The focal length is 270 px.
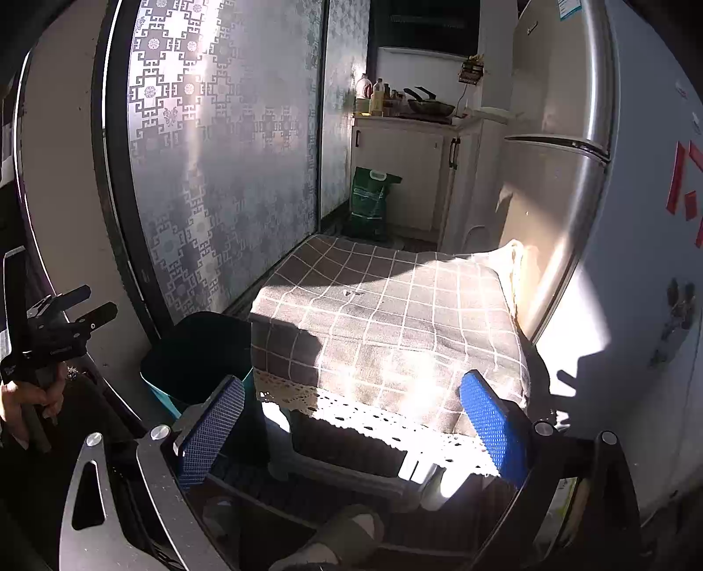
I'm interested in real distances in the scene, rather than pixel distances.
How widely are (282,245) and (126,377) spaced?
2.494 ft

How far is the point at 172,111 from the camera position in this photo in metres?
0.371

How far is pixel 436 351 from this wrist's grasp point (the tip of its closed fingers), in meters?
0.127

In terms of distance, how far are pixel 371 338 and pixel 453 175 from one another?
0.991 metres

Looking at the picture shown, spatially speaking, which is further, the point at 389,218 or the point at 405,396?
the point at 389,218

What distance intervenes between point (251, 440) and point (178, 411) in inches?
6.89

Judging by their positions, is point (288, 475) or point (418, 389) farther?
point (288, 475)

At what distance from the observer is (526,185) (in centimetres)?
31.6

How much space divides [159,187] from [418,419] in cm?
61.2

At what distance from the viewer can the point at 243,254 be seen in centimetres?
79.2

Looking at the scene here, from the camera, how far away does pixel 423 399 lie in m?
0.235

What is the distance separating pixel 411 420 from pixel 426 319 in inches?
4.33

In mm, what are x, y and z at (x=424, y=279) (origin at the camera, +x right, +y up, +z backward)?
(101, 23, -362)

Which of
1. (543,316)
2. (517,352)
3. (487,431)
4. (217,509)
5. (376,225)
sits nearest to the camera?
(487,431)

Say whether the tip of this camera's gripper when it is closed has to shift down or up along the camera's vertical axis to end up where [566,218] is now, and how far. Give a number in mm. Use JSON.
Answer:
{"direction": "up", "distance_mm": 117}

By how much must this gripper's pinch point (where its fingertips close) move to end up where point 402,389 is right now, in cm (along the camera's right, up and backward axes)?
(4.8, -5.2, -11.3)

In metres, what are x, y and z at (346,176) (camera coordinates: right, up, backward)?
(-0.028, 0.790, -1.666)

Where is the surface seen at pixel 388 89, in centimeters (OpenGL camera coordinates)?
(24.1, 132.9, -134.7)

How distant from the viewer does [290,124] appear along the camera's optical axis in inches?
32.31

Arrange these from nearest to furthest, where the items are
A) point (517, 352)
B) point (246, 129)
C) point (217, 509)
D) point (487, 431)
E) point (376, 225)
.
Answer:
point (487, 431) < point (517, 352) < point (217, 509) < point (246, 129) < point (376, 225)

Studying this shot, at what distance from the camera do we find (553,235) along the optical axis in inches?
9.13

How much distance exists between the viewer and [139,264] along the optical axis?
16.57 inches

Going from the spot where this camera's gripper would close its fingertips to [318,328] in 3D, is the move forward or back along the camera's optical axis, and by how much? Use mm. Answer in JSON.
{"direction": "forward", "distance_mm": 135}

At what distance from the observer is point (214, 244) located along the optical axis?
0.654m

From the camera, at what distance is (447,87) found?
1367 mm

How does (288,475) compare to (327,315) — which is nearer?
(327,315)

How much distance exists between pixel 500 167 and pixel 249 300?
33.02 inches
